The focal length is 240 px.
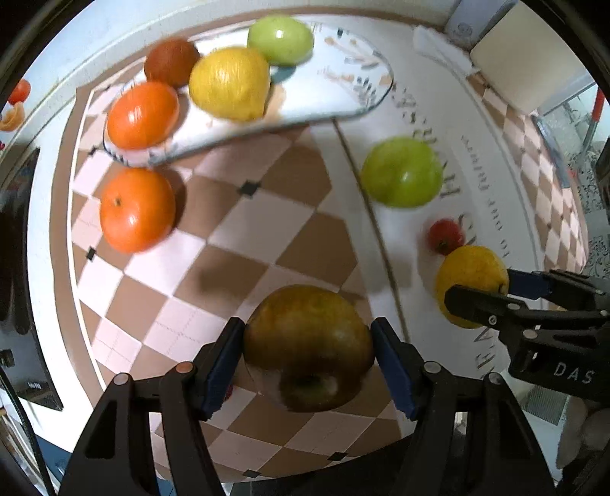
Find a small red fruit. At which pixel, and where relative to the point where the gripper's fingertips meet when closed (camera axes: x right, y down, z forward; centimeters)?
[444,237], offset (10.5, -5.1, 2.4)

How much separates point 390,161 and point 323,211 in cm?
6.1

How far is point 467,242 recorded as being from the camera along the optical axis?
7.04 inches

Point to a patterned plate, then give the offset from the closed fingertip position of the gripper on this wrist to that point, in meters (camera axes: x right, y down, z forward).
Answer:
(343, 76), offset (0.036, -0.209, 0.042)

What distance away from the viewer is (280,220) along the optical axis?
0.166m

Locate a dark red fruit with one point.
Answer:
(172, 61)

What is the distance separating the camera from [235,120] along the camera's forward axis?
0.147m

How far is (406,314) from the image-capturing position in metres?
0.169

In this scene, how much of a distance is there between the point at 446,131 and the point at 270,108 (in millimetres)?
180

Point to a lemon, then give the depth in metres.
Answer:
[229,82], 0.115 metres

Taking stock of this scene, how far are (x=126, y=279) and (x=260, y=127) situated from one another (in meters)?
0.163

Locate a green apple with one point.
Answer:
[280, 40]

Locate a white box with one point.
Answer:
(526, 57)

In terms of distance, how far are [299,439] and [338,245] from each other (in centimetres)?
16.4

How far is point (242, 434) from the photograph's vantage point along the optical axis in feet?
0.491

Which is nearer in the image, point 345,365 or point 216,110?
point 345,365

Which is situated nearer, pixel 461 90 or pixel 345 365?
pixel 345 365

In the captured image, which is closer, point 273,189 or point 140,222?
point 140,222

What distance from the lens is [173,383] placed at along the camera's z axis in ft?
0.198

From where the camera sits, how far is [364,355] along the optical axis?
0.299ft

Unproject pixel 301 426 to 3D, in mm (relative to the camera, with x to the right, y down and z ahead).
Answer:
(-4, 137, 155)

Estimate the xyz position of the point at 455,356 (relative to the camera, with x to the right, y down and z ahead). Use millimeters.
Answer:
(137, 90, 170)

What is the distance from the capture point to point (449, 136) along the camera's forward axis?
188mm
